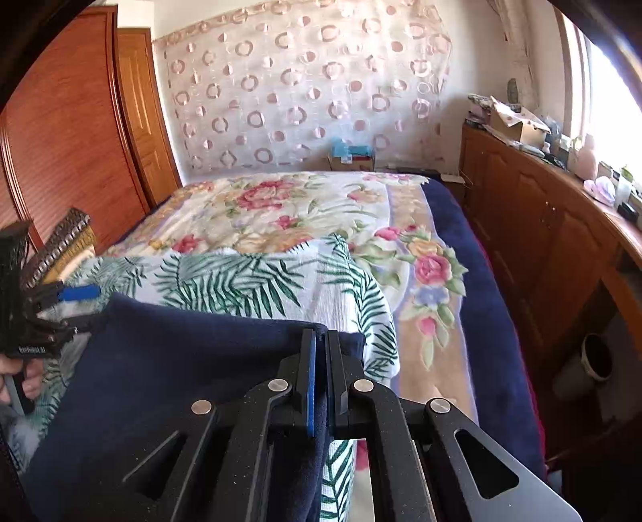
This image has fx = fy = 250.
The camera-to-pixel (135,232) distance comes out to 91 centimetres.
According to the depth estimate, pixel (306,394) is 8 centimetres from the camera.
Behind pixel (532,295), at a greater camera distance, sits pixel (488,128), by 21 centimetres.
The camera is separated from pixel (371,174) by 114 centimetres.
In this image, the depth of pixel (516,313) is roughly 96 centimetres.
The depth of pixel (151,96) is 128 centimetres.
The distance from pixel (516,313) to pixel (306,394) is 134 centimetres.
